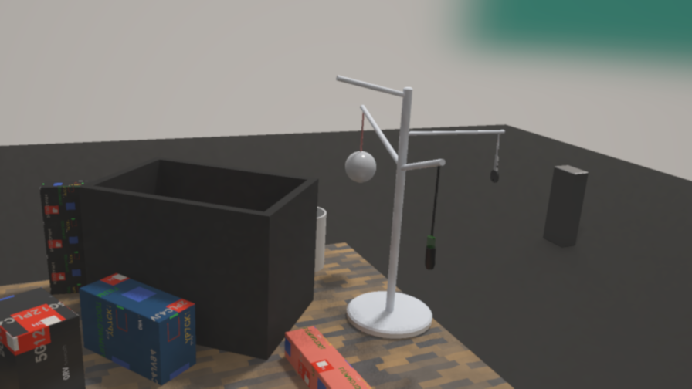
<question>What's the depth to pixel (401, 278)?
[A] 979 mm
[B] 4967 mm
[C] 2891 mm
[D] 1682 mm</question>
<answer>C</answer>
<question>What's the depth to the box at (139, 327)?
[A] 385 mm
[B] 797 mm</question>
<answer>B</answer>
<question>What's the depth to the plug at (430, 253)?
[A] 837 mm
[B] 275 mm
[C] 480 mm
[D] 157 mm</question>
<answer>A</answer>
